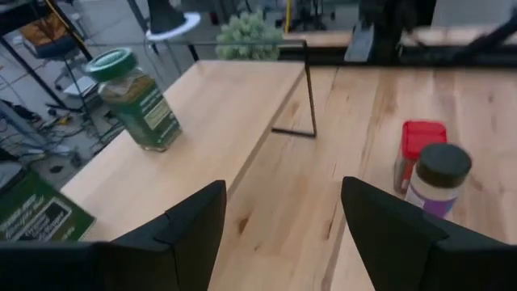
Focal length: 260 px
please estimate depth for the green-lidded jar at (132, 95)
0.250 meters
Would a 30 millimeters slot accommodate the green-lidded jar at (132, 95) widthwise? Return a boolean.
false
